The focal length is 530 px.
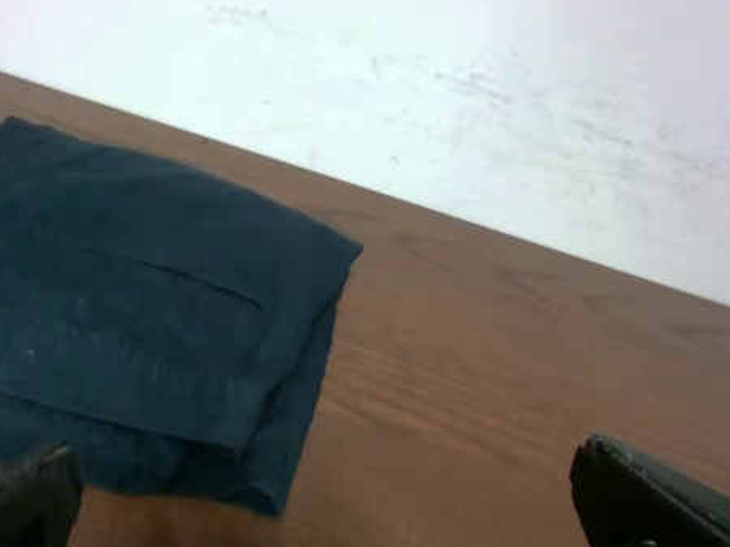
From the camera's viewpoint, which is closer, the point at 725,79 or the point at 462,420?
the point at 462,420

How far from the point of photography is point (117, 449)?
226 millimetres

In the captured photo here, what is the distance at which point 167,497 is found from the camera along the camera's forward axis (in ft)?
0.765

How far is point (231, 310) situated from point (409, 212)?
0.323 m

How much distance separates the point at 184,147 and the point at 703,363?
0.551 meters

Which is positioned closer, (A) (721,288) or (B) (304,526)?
(B) (304,526)

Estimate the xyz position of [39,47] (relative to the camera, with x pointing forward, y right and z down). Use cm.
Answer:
(53.2, -34.6, -24.0)

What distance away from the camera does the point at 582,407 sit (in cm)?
39.5

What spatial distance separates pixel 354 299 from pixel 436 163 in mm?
232

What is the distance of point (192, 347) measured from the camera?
27.0 centimetres

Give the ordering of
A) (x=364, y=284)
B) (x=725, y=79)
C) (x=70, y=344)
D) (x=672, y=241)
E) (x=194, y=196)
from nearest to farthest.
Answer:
(x=70, y=344)
(x=194, y=196)
(x=364, y=284)
(x=725, y=79)
(x=672, y=241)

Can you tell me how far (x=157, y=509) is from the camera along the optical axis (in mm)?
228

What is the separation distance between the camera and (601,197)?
58.9cm

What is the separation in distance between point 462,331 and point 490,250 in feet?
0.540

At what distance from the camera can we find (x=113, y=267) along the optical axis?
28.4 cm

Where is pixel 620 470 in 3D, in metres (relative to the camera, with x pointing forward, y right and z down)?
(0.084, 0.040, 0.031)

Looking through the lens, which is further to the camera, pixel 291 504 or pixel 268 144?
pixel 268 144

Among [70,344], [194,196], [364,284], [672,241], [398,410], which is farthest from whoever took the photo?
[672,241]

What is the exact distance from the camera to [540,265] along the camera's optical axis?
1.891 ft

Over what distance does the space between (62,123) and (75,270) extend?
0.305 m

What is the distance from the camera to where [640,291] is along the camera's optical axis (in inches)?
23.83

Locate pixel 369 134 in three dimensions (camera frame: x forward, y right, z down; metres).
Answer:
(0.565, 0.003, -0.148)

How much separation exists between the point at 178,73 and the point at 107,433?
1.408ft
